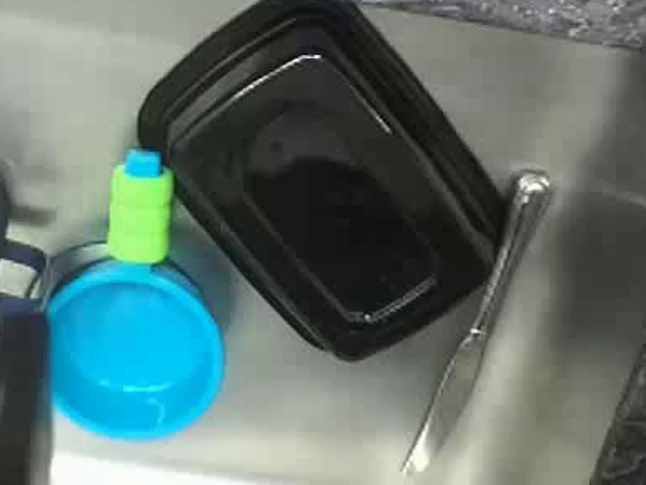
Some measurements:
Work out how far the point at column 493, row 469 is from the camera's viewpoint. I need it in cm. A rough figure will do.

84

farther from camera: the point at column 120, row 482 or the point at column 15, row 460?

point at column 120, row 482

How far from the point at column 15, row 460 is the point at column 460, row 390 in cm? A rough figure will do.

72

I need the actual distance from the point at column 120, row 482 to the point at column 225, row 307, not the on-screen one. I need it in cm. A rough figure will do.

16

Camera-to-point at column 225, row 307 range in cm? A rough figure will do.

78

